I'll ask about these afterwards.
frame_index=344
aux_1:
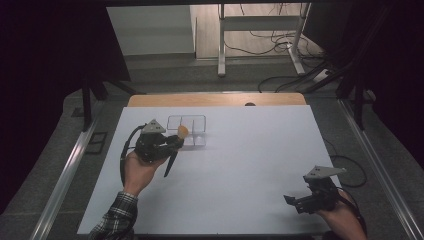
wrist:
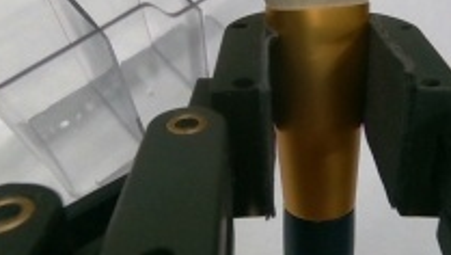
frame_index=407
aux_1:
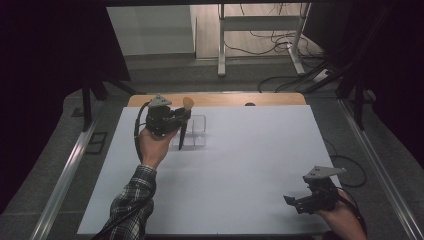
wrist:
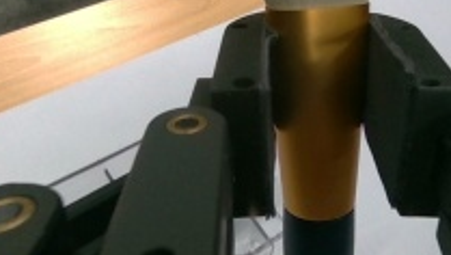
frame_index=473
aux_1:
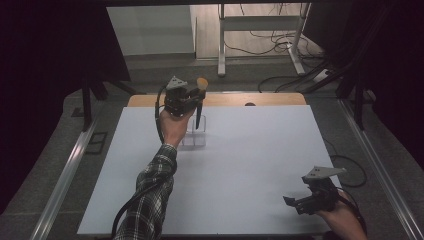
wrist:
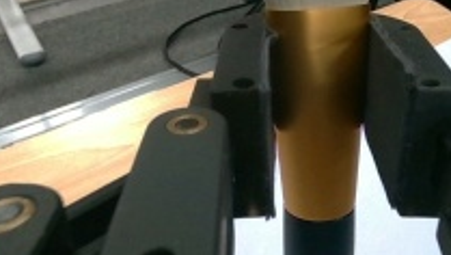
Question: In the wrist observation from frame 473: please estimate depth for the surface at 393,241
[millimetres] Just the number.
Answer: 307

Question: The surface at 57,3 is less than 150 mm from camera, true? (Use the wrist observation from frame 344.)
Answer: No.

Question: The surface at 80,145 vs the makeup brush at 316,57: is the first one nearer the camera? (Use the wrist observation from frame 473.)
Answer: No.

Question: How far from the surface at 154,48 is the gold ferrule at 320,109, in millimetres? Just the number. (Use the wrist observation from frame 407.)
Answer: 321

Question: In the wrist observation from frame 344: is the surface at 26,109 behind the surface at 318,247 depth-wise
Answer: Yes.

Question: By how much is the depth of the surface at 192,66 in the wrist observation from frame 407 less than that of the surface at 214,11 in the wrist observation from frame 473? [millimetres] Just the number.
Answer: 1302

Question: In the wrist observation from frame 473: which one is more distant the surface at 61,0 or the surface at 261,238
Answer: surface at 61,0

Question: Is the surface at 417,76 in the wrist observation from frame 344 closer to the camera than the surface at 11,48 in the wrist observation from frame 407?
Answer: Yes.

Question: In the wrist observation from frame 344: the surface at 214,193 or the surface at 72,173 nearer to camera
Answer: surface at 214,193

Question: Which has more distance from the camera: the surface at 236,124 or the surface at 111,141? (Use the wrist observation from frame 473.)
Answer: surface at 111,141

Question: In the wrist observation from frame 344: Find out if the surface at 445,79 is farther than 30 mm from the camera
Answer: Yes.

